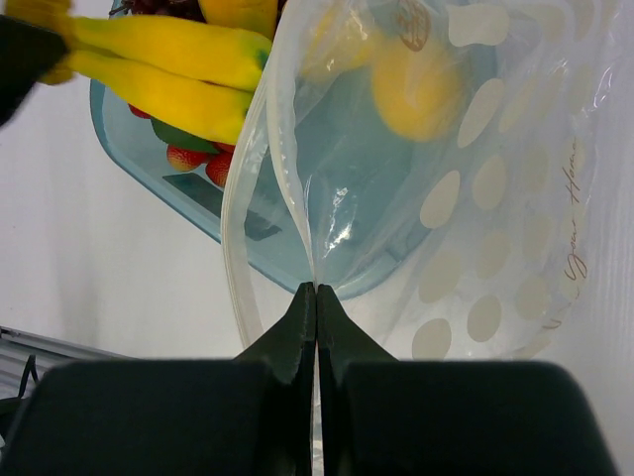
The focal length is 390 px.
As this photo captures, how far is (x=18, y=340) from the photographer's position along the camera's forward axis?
2.135 ft

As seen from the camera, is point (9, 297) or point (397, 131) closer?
point (397, 131)

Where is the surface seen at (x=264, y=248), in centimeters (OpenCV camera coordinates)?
(-4.9, 0.5, 33.6)

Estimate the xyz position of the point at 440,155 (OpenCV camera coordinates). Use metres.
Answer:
(0.097, -0.071, 0.315)

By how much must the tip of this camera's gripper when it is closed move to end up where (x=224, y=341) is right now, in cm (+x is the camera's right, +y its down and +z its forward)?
(-11.3, 9.8, 31.0)

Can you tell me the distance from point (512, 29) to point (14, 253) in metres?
0.750

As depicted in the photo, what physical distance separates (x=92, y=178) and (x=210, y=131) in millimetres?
355

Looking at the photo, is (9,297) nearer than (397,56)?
No

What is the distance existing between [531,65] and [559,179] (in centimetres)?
9.2

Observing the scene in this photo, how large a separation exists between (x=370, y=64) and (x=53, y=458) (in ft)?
0.947

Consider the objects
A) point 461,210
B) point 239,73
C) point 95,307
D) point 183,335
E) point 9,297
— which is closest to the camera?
point 239,73

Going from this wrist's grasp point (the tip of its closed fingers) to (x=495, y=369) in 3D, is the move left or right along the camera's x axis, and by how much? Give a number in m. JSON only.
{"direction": "right", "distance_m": 0.017}

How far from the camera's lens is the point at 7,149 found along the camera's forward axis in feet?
1.983

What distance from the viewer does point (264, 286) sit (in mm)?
423

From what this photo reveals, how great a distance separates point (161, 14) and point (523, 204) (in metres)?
0.351

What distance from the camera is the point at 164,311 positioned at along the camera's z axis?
1.624ft

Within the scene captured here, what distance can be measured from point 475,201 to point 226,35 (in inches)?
8.94

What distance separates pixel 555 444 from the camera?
0.099 ft

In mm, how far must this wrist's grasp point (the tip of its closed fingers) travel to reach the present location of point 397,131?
196

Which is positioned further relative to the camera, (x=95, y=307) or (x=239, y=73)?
(x=95, y=307)

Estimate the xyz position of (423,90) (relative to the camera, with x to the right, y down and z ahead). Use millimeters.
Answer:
(79, -117, 299)

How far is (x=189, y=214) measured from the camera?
1.187ft

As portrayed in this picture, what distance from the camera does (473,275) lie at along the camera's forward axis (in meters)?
0.331

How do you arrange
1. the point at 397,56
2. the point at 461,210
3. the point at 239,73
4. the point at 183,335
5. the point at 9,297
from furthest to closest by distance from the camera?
the point at 9,297, the point at 183,335, the point at 461,210, the point at 397,56, the point at 239,73

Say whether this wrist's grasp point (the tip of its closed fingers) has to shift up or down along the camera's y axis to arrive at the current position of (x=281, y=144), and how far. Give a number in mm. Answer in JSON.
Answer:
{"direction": "up", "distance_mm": 57}

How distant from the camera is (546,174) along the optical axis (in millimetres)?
307

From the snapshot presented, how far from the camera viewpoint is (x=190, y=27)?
0.826 feet
